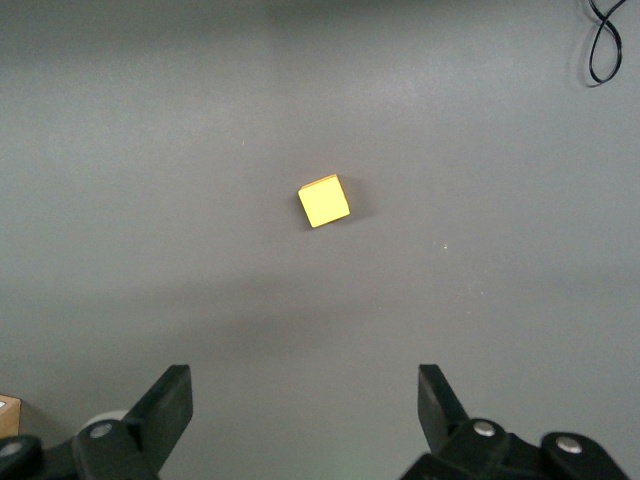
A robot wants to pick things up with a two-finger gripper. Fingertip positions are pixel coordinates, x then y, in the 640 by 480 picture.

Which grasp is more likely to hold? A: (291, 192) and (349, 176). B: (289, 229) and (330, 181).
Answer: A

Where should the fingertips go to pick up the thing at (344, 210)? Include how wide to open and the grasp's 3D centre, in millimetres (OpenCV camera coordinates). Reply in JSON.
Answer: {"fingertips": [[299, 209], [351, 189]], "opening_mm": 73, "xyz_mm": [3, -55, 507]}

